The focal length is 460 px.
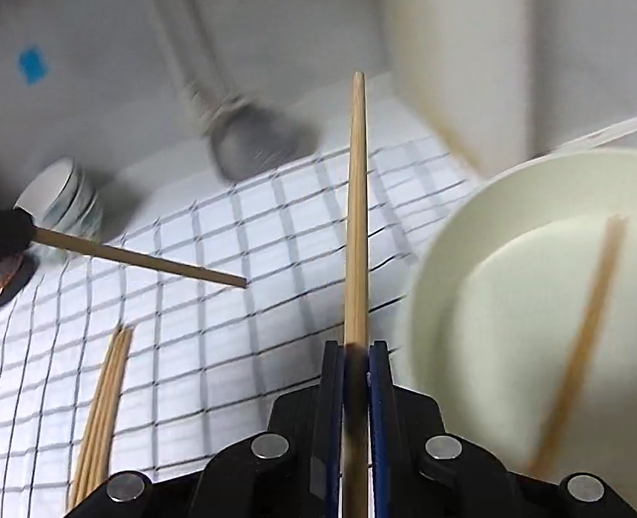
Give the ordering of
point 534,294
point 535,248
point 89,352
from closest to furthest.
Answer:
point 534,294
point 535,248
point 89,352

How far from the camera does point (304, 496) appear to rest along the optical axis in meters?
0.071

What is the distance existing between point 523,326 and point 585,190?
0.119 meters

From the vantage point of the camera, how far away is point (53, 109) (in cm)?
48.4

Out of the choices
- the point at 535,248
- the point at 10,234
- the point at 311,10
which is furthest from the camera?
the point at 311,10

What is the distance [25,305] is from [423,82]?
1.762ft

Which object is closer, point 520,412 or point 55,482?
point 520,412

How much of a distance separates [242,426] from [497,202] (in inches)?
9.44

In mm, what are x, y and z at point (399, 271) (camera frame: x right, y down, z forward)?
(64, 10, 358)

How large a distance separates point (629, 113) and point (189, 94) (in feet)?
1.579

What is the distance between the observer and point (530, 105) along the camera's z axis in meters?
0.299

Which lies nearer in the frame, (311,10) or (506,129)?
(506,129)

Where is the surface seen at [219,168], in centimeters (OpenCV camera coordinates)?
(-11.1, -10.0, 49.5)

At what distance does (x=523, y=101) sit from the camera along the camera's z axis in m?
0.297

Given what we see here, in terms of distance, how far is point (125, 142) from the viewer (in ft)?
1.774

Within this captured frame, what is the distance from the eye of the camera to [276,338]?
1.166 feet

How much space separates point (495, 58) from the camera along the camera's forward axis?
0.301 m

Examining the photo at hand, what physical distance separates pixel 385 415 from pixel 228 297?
32.7 centimetres

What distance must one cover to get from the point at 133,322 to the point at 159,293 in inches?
1.55

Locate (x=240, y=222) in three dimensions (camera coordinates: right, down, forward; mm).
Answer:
(-79, -37, 459)

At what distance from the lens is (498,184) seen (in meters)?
0.290

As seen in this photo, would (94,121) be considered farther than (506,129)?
Yes

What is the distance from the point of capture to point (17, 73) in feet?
1.436
